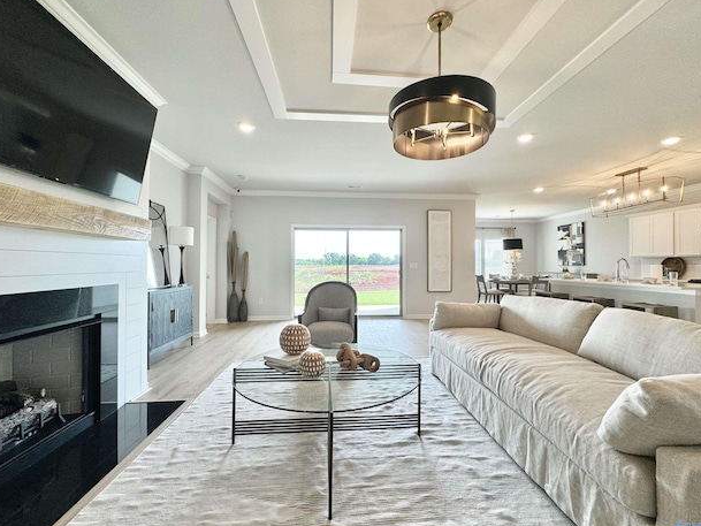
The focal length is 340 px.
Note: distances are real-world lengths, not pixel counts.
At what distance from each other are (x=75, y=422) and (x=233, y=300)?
4.35 meters

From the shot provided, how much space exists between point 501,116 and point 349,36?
1.95m

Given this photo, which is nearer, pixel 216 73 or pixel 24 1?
pixel 24 1

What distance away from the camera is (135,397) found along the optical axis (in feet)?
9.14

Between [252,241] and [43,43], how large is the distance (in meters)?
5.10

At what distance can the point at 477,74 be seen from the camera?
105 inches

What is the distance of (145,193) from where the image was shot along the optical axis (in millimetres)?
2977

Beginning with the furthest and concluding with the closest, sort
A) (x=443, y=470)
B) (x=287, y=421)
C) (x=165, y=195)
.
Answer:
(x=165, y=195) > (x=287, y=421) > (x=443, y=470)

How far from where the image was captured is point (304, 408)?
66.7 inches

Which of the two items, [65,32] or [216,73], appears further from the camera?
[216,73]

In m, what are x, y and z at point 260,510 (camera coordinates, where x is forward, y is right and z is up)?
(1.51, -0.40, -1.09)

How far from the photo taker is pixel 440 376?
3.11 m

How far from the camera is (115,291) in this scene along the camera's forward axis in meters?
2.58

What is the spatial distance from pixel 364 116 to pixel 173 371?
10.6ft

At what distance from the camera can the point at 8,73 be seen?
153 centimetres

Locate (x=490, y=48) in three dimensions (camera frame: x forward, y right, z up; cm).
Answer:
(236, 98, 150)

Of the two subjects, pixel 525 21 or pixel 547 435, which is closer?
pixel 547 435

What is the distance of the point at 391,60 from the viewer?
2.50 m

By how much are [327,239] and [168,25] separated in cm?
509

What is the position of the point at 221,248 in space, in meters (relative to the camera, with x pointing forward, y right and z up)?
(6.50, -2.45, 0.29)

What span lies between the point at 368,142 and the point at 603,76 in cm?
225

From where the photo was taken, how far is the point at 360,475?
1.74 metres

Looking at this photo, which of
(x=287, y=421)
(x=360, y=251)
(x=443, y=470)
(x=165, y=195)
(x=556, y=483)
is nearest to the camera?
(x=556, y=483)
